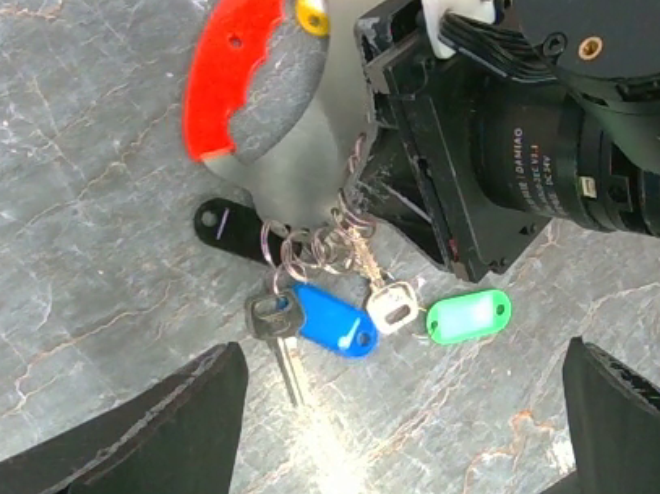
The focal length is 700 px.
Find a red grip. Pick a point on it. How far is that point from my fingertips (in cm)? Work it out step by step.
Where the fingertips would meet: at (405, 361), depth ≈ 14.9 cm
Red grip: at (232, 46), depth ≈ 31.4 cm
Forward = object depth - fingertip depth = 31.4 - 14.9 = 16.5 cm
Right of the fingertips ≈ -7.9 cm
Down from the fingertips ≈ -12.1 cm
Straight-line distance = √(forward² + right² + down²) = √(16.5² + (-7.9)² + (-12.1)²) = 21.9 cm
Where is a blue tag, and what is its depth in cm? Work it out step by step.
Position in the image: (338, 327)
Opposite edges: (302, 308), (375, 344)
Apparent size = √((375 - 302)² + (344 - 308)²) = 81 px
Physical size ≈ 3.8 cm
Distance from the camera = focal length × physical size / apparent size = 700 × 3.8 / 81 = 32.8 cm
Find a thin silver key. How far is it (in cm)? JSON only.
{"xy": [274, 313], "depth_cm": 31.0}
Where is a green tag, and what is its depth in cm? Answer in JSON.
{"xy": [471, 316], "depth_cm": 34.6}
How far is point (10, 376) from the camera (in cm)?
26.4
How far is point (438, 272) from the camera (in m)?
0.350
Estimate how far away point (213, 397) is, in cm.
12.4
